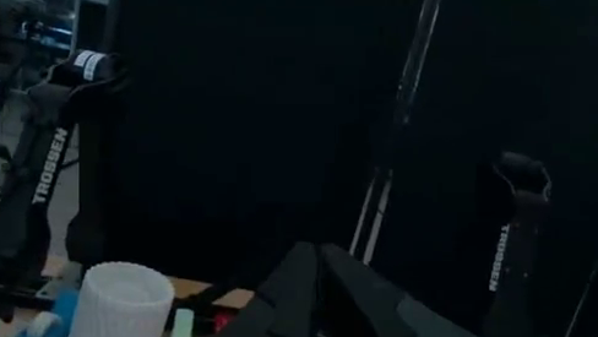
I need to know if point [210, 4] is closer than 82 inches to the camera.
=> Yes
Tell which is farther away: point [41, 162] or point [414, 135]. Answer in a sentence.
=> Of point [41, 162] and point [414, 135], the camera is farther from point [414, 135].
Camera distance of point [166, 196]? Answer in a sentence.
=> The z-distance from the camera to point [166, 196] is 37.8 inches.
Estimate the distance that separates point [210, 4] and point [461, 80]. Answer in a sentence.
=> The real-world distance between point [210, 4] and point [461, 80] is approximately 25.4 inches.
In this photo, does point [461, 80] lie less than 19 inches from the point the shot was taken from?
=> No
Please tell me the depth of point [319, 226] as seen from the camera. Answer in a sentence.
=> Point [319, 226] lies at roughly 38.8 inches from the camera.
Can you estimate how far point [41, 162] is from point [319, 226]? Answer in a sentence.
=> From point [319, 226] to point [41, 162] it is 26.4 inches.
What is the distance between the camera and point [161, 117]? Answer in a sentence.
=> From where the picture was taken, point [161, 117] is about 37.1 inches away.
